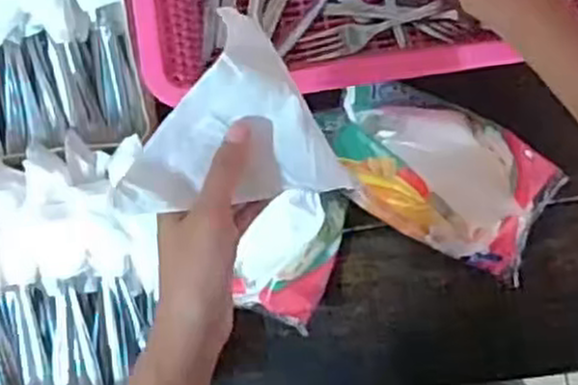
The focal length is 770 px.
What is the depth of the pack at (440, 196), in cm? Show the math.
Edges: (314, 115), (537, 220)
Actual size ≈ 19.5 cm
Apparent size = √((537 − 314)² + (220 − 115)²) = 246 px
Depth = focal length × actual size ÷ apparent size = 770 × 19.5 ÷ 246 = 61.0 cm
